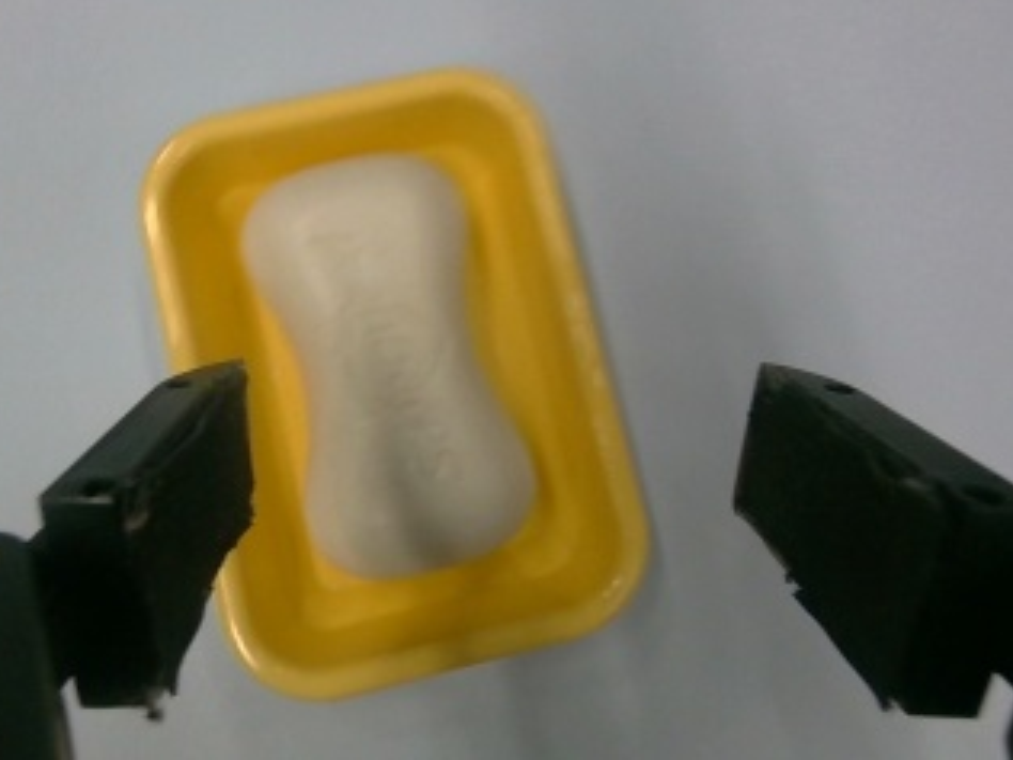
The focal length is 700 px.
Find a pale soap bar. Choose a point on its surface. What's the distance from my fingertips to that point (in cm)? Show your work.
Where the fingertips would meet: at (480, 415), depth ≈ 11.2 cm
Pale soap bar: at (395, 367), depth ≈ 14.3 cm
Ahead = object depth - fingertip depth = 14.3 - 11.2 = 3.1 cm
Right of the fingertips ≈ -1.5 cm
Down from the fingertips ≈ -0.8 cm
Straight-line distance = √(ahead² + right² + down²) = √(3.1² + (-1.5)² + (-0.8)²) = 3.5 cm
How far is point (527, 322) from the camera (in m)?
0.170
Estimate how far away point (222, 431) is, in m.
0.088
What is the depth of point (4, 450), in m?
0.180
